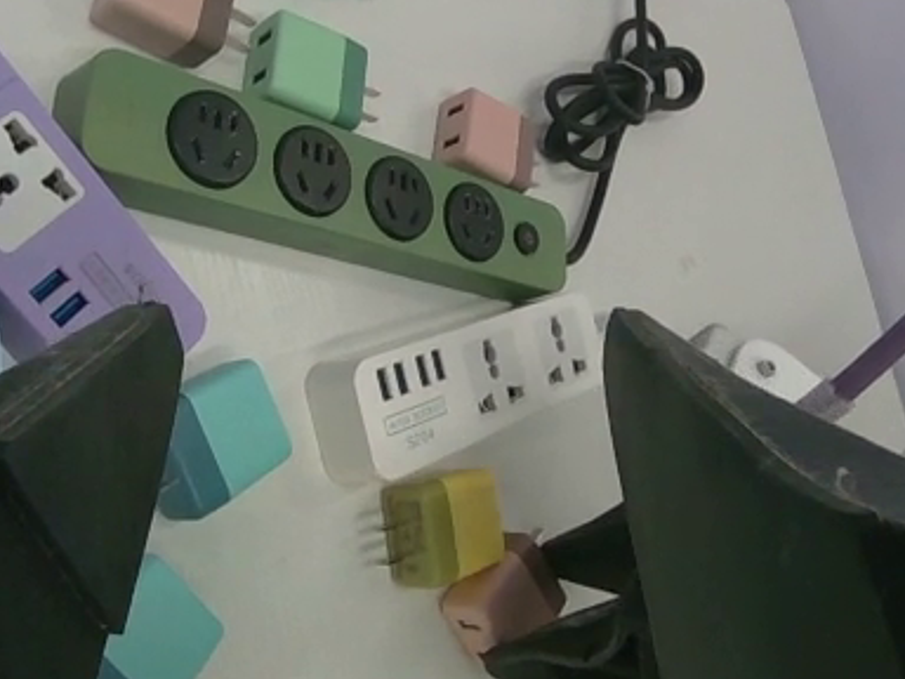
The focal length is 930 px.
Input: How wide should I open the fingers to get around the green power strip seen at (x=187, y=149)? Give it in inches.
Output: 2.0 inches
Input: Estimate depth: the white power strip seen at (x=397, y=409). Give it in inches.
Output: 14.3 inches
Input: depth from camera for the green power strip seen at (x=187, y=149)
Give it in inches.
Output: 12.8 inches
